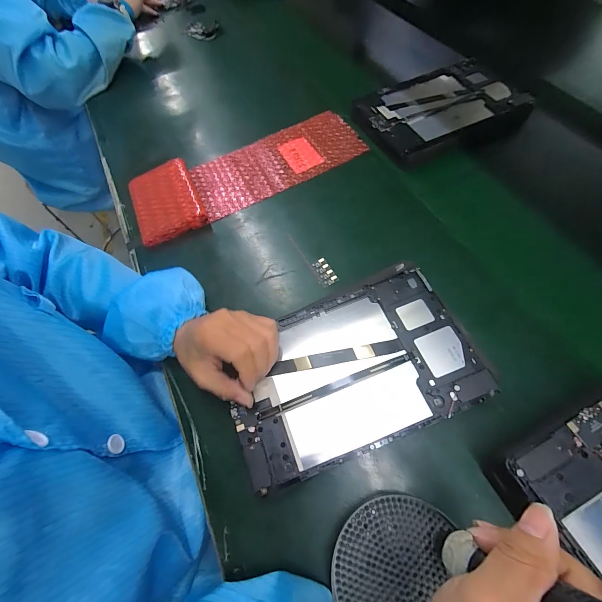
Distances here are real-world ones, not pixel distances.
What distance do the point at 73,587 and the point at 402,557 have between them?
9.44 inches

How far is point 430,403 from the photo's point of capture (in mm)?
277

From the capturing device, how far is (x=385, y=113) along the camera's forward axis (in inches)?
18.70

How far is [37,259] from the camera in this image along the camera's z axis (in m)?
0.310

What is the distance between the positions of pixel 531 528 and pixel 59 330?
14.00 inches

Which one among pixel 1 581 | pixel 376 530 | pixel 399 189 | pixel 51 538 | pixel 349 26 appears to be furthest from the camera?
pixel 349 26

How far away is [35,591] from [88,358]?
162 millimetres

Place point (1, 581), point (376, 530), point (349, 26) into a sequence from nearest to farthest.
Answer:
point (1, 581)
point (376, 530)
point (349, 26)

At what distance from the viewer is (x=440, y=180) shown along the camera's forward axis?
0.419 m

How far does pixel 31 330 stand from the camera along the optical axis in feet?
0.814

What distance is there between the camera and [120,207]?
18.12 inches

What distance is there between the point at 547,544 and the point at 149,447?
13.91 inches

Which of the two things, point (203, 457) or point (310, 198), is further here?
point (310, 198)

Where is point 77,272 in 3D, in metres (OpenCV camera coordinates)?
(-0.242, -0.031, 0.329)

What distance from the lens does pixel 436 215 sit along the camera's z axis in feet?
1.333

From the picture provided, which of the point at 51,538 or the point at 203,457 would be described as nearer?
the point at 51,538

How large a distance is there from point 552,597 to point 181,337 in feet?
0.987

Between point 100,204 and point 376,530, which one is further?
point 100,204

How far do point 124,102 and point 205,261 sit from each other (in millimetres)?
614

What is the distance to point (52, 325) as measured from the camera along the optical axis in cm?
25.9

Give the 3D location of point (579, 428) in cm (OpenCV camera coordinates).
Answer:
(21.4, 9.8, 23.3)

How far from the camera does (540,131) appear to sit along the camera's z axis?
1.525 feet

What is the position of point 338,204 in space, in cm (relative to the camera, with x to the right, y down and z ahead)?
(5.2, -13.6, 42.5)
